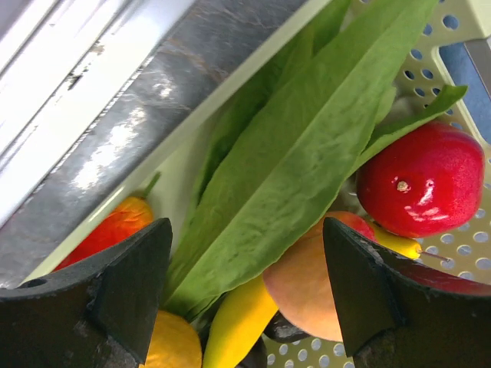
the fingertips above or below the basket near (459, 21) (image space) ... below
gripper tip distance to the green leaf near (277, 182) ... 2.8 cm
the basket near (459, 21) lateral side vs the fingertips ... right
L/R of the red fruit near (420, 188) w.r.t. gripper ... right
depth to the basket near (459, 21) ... 13.7 cm
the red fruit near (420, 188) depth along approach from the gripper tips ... 2.6 cm
